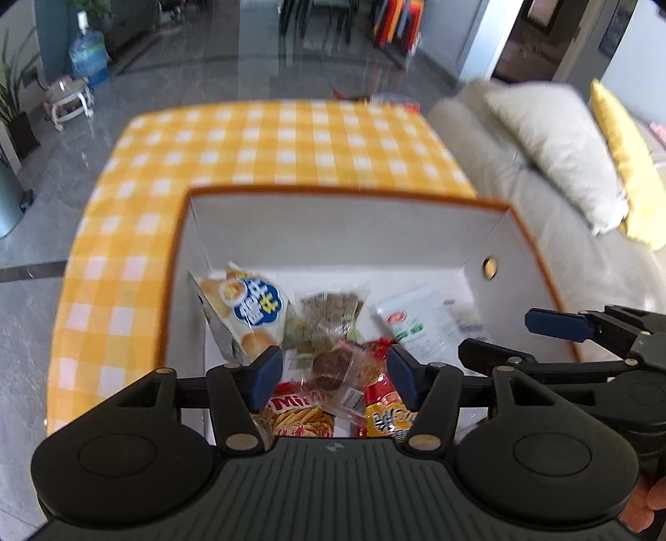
<question>Report the depth value at the spot at (x=359, y=124). Use m.</question>
<answer>Around 0.487 m.</answer>
<question>How do the spot at (x=297, y=247) and the checked table at (x=258, y=137) compare, which is closer to the camera?</question>
<answer>The spot at (x=297, y=247).</answer>
<question>From the camera, how far is the white box at (x=333, y=233) in m?</question>
<answer>Around 0.269 m.</answer>
<question>How far apart, point to point, are the checked table at (x=258, y=137) and the white box at (x=333, y=233) in m?</question>
<answer>Around 0.256 m.</answer>
